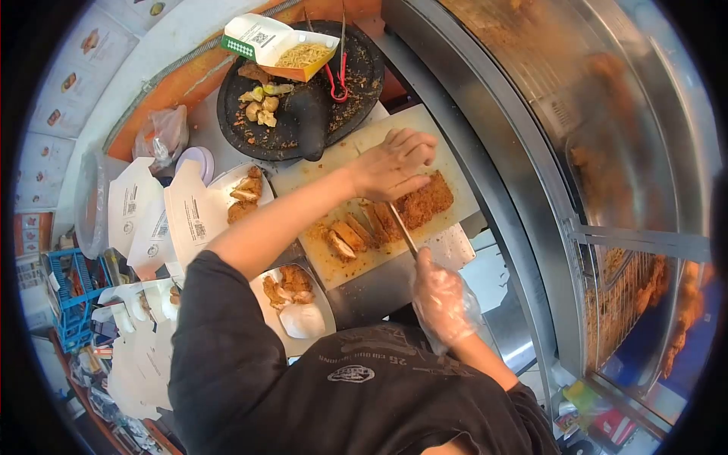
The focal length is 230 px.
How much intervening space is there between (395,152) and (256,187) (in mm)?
288

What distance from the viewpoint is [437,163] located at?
0.430 metres

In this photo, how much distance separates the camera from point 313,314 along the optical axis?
0.415 m

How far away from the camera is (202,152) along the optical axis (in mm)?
406

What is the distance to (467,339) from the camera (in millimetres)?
285

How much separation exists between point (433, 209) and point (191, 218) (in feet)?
1.438

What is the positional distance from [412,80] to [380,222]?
0.328 meters

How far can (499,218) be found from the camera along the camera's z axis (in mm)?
457

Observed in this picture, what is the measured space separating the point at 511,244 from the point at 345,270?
1.206 ft

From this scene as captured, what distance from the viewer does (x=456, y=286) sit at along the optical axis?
0.313 meters

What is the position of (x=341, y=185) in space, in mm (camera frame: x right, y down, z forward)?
(-40, -57, 302)

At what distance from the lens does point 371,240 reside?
0.426m

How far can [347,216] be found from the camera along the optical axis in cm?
43.0

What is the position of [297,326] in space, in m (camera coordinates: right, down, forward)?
(-0.147, 0.192, 0.411)

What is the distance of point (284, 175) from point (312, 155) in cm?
11.5

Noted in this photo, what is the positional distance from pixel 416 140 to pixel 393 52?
1.101 ft

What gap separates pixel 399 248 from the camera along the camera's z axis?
43.6cm

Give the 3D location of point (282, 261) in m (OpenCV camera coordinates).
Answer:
(-0.181, 0.067, 0.445)
